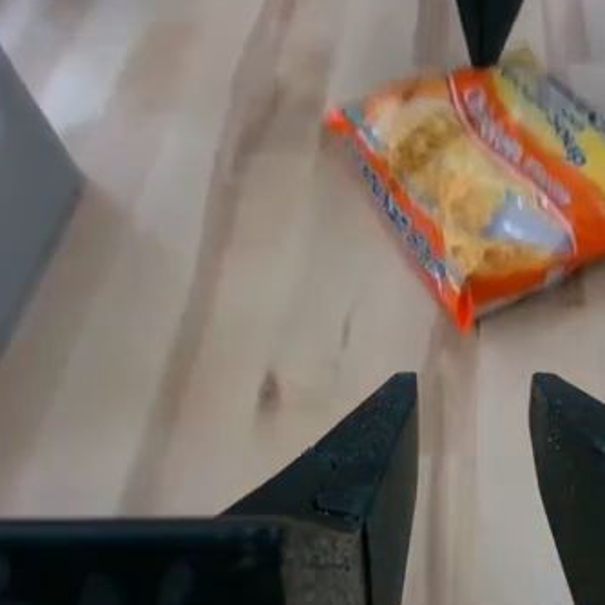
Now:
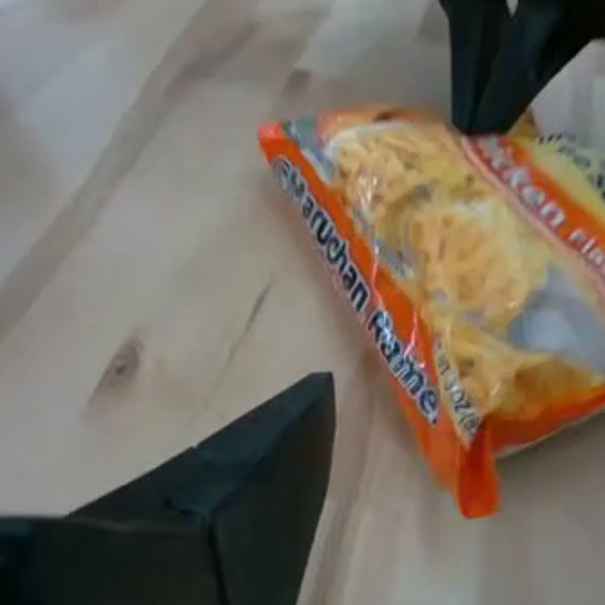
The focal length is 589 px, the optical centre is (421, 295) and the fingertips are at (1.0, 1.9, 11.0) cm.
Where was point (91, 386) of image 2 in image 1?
[251, 414]
